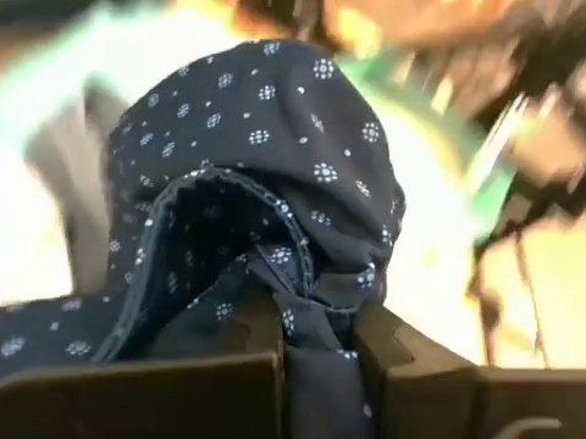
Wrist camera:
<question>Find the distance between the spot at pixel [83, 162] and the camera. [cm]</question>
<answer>30.4 cm.</answer>
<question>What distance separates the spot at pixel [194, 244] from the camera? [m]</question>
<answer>0.112 m.</answer>
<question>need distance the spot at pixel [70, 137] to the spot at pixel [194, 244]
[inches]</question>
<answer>10.2 in.</answer>
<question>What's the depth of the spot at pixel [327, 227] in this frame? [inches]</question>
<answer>4.0 in.</answer>
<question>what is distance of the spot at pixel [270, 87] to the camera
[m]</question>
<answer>0.119 m.</answer>
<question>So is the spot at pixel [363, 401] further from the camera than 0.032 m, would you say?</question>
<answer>Yep.</answer>
